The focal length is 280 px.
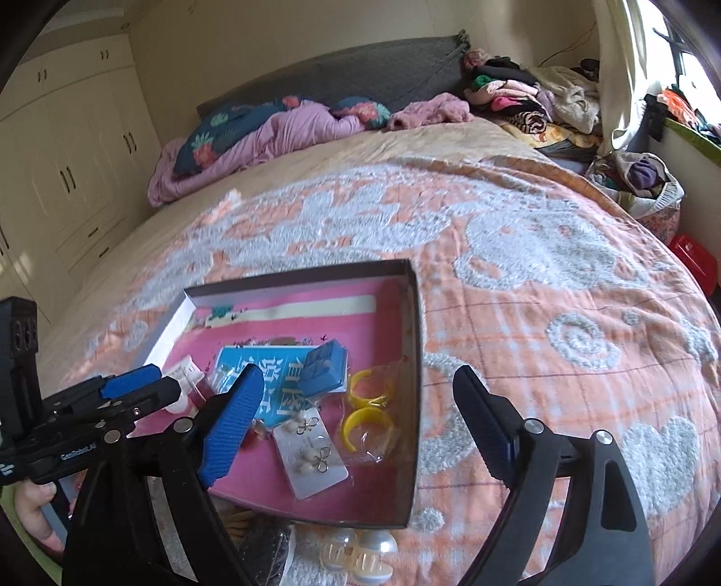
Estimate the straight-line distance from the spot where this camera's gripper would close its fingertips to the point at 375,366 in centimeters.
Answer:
9.6

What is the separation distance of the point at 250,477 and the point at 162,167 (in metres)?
1.848

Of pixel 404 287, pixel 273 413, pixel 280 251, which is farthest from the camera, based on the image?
pixel 280 251

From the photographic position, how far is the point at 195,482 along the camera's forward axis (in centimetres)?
4.9

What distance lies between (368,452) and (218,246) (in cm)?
49.5

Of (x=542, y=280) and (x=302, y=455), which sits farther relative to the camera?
(x=542, y=280)

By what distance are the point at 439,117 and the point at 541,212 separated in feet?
3.417

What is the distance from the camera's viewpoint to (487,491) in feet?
0.409

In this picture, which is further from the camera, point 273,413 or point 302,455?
point 273,413

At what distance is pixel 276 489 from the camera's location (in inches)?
6.08

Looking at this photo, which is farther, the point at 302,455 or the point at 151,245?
the point at 151,245

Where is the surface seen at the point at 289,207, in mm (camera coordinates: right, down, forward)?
(-150, -192, 567)

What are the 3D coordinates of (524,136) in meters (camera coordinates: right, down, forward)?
(0.832, -0.797, 1.029)

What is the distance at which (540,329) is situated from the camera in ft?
0.660

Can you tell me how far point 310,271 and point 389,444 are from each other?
19.3 centimetres

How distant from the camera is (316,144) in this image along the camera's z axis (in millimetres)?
1254

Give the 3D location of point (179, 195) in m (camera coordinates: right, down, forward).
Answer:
(-1.034, -0.580, 1.279)

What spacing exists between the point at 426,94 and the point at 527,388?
75.24 inches

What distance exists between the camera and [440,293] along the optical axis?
270mm

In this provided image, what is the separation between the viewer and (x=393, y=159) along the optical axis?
64.8 centimetres

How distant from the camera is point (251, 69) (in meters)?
1.540

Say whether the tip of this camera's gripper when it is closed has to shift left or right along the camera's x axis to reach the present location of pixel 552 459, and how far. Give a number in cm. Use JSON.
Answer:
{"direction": "right", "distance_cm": 5.2}

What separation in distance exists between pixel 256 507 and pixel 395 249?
0.312 meters

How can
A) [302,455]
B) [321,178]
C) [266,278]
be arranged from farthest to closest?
[321,178]
[266,278]
[302,455]

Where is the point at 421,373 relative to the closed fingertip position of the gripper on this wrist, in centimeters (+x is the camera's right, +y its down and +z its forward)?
(3.9, 1.2, 3.8)

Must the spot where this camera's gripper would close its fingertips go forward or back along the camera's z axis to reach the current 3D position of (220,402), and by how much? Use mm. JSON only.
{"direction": "back", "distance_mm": 42}

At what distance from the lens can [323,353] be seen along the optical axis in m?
0.201
